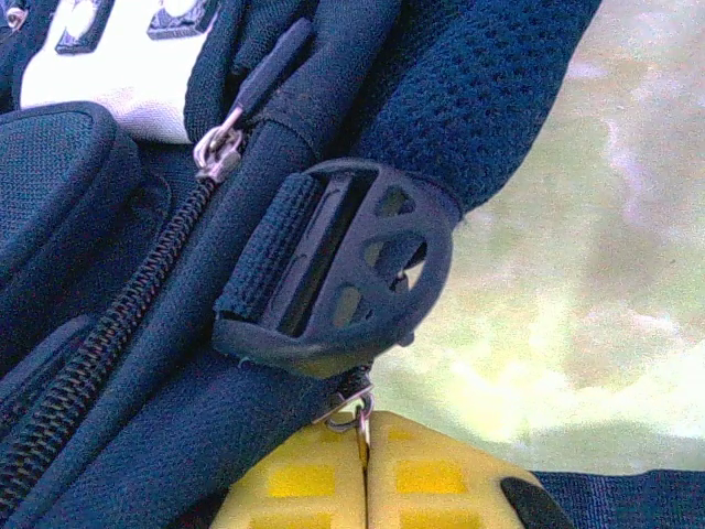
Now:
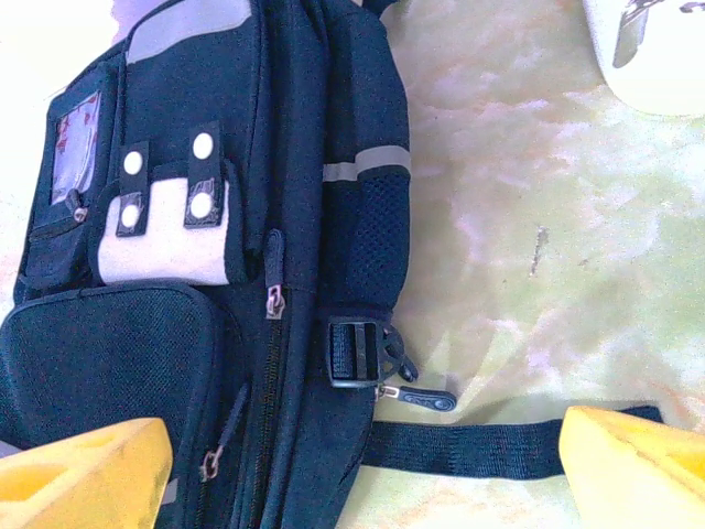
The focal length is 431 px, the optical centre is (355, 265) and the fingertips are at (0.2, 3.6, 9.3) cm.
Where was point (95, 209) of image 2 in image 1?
[37, 12]
